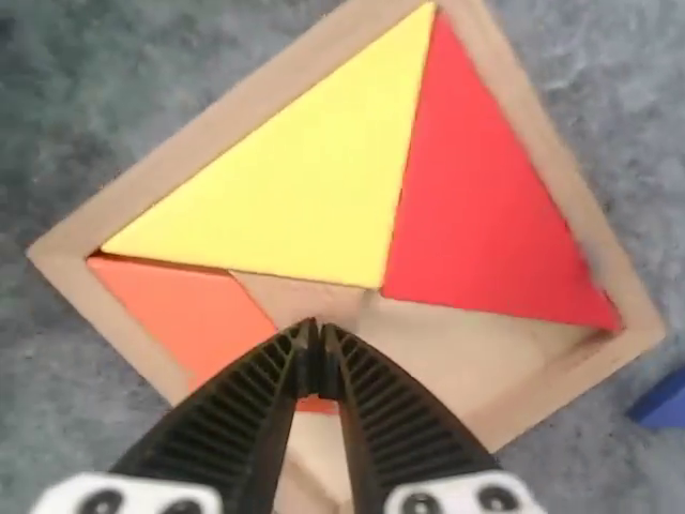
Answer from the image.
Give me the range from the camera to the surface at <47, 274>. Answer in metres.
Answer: Its depth is about 0.128 m.
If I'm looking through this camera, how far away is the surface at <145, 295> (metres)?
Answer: I'd estimate 0.132 m.
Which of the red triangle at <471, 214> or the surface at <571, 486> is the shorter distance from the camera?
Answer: The red triangle at <471, 214> is the nearer one.
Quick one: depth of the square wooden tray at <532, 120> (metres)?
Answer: The square wooden tray at <532, 120> sits about 0.131 m away.
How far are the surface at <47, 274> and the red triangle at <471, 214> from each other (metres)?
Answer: Roughly 0.114 m.
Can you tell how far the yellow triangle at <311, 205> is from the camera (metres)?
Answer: Close to 0.129 m.
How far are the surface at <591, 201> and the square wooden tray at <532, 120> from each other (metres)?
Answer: Around 0.030 m.
